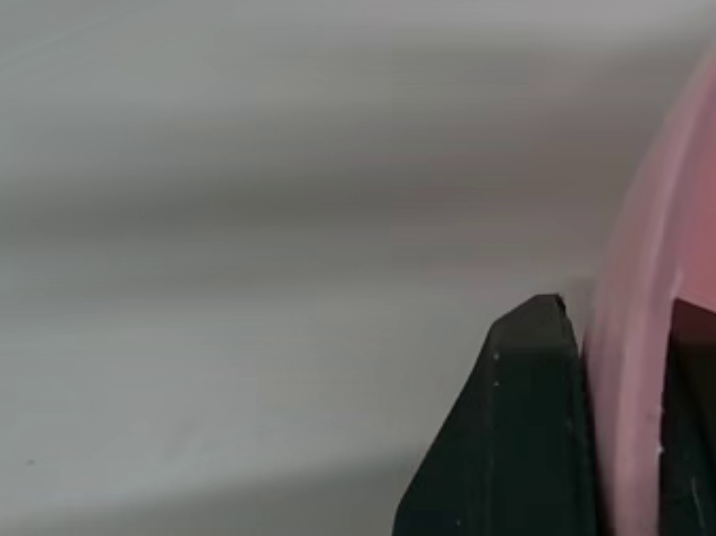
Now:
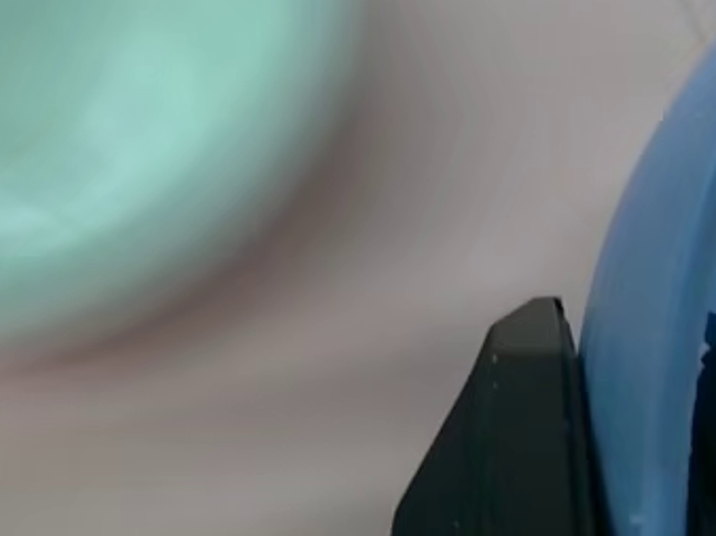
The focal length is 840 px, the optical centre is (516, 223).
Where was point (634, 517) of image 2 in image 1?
on the gripper
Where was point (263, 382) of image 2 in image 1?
out of view
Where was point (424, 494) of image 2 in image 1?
on the gripper
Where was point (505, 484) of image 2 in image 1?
on the gripper
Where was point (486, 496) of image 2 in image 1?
on the gripper
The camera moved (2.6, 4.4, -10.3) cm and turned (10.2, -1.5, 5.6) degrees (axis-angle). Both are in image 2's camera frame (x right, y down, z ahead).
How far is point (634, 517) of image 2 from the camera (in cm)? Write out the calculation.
Same point in image 1: it moves with the camera, so can't triangulate
Depth by eye ≈ 6.3 cm
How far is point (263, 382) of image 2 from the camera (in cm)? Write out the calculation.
Same point in image 1: out of view, so can't triangulate
Depth by eye ≈ 18.2 cm
